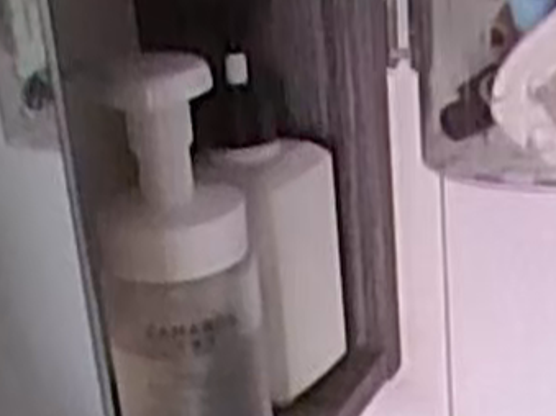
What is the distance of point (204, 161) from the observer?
52.8 cm

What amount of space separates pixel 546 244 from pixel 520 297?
4.0cm

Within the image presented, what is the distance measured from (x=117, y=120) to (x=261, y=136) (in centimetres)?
11.9

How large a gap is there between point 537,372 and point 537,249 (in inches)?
3.36

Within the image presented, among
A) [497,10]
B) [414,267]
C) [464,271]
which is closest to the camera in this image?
[497,10]

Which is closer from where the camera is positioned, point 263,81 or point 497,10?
point 497,10

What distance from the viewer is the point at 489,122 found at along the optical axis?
466 mm

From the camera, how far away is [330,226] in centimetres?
56.7

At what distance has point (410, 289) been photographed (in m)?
0.587

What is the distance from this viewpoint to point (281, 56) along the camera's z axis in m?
0.546

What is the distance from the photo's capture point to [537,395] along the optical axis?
55.8 centimetres

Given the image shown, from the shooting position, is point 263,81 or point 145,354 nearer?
point 145,354

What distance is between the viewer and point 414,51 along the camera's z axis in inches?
19.05

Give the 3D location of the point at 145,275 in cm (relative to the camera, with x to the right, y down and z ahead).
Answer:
(-4.4, 2.2, 43.0)

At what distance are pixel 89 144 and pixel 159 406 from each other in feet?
0.316

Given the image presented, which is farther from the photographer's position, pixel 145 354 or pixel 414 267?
pixel 414 267

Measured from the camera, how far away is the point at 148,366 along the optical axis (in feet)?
1.463

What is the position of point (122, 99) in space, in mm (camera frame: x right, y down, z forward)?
(-50, -35, 421)

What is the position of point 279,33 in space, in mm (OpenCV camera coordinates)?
(0, -71, 541)

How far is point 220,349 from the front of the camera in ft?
1.463

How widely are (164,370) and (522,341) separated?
162mm

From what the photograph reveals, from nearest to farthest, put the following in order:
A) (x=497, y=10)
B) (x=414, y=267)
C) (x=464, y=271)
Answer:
(x=497, y=10), (x=464, y=271), (x=414, y=267)

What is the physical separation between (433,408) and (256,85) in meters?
0.177
